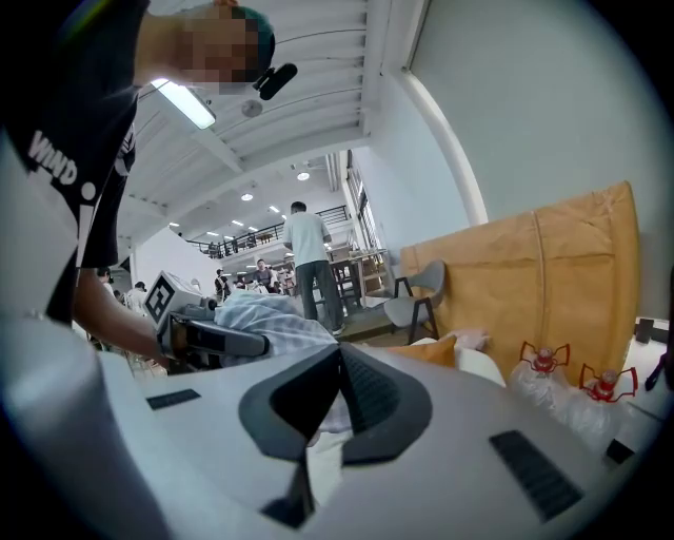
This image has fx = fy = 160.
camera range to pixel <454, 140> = 78.8 cm.
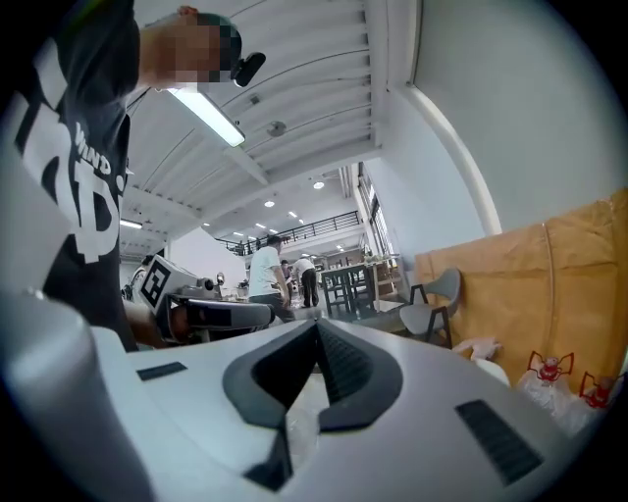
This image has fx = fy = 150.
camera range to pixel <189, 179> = 188.0 cm.
